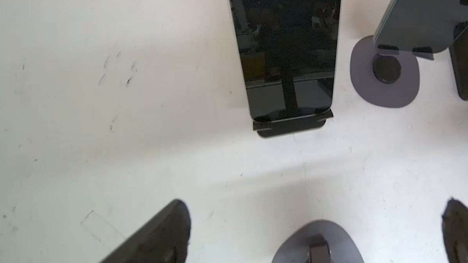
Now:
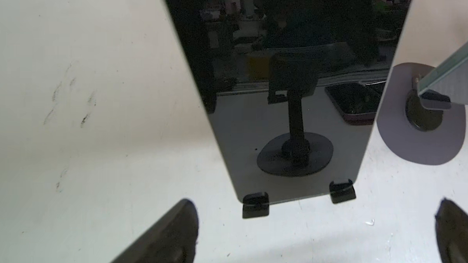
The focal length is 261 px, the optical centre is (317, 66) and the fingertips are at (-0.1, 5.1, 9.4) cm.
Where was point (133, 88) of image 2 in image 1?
[164, 58]
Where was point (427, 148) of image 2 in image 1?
[390, 96]
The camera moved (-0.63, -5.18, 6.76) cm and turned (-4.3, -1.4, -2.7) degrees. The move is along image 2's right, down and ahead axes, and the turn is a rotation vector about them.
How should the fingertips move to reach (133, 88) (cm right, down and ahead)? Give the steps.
Match in image 1: (164, 58)
Lens distortion: small
Without the rotation = (164, 58) rotated by (4.3, 1.4, 2.7) degrees = (173, 32)
Parallax in y = 32 - 88 = -56 px
Pixels from centre = 32 - 66 = -34 px
Depth = (focal length * move down - pixels from centre * move ahead) / parallax = (261 * (-5.18) - (-34) * 6.76) / (-56) = (-1351.98 - (-229.84)) / (-56) = -1122.14 / (-56) = 20.0 cm
Right of the camera = (x - centre x) * depth / focal length = (133 - 317) * 20.0 / 261 = -14.1 cm
Down from the camera = (y - centre y) * depth / focal length = (88 - 66) * 20.0 / 261 = 1.7 cm
Offset = (right, down, depth) - fingertips = (-14.1, 1.7, 20.0) - (-0.1, 5.1, 9.4) = (-14.0, -3.4, 10.6) cm
Between the fingers? no
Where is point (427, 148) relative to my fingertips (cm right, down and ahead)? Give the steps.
Match in image 1: (390, 96)
Lens distortion: small
Without the rotation = (390, 96) rotated by (4.3, 1.4, 2.7) degrees = (395, 80)
Parallax in y = 80 - 148 = -68 px
Pixels from centre = 80 - 66 = 14 px
Depth = (focal length * move down - pixels from centre * move ahead) / parallax = (261 * (-5.18) - 14 * 6.76) / (-68) = (-1351.98 - 94.64) / (-68) = -1446.62 / (-68) = 21.3 cm
Right of the camera ≈ 8.9 cm
Down from the camera ≈ 6.2 cm
Offset = (right, down, depth) - fingertips = (8.9, 6.2, 21.3) - (-0.1, 5.1, 9.4) = (9.0, 1.1, 11.9) cm
Between the fingers? no
